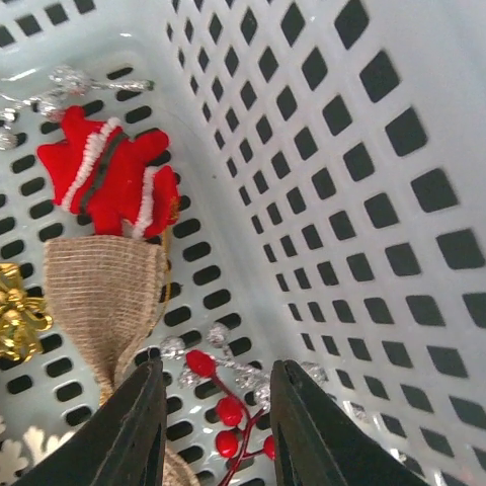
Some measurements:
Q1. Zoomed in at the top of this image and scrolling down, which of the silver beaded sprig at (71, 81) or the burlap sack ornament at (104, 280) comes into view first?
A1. The silver beaded sprig

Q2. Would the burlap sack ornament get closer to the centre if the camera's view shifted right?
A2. No

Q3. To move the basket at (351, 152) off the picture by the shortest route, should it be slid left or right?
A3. Right

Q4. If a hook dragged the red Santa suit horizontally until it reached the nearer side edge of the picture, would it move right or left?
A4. Left

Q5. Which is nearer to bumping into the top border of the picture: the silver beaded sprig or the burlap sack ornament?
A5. The silver beaded sprig

